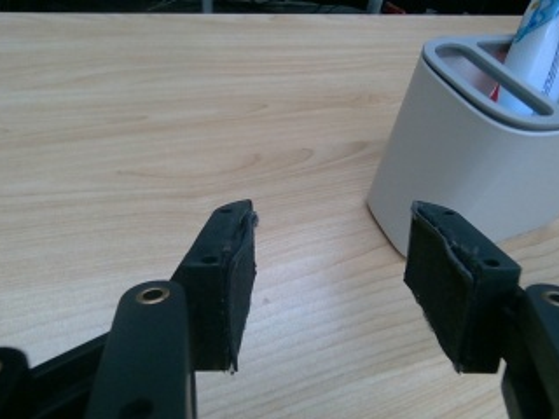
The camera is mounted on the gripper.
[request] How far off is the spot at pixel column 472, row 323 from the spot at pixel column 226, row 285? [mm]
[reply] 49 mm.
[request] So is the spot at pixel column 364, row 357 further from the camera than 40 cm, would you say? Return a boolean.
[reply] False
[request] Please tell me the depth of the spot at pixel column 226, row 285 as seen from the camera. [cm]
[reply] 7.5 cm.
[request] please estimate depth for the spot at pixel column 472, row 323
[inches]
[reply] 2.9 in.
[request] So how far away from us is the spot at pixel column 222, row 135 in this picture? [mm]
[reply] 296 mm.
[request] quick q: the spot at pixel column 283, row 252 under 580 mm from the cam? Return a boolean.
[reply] True
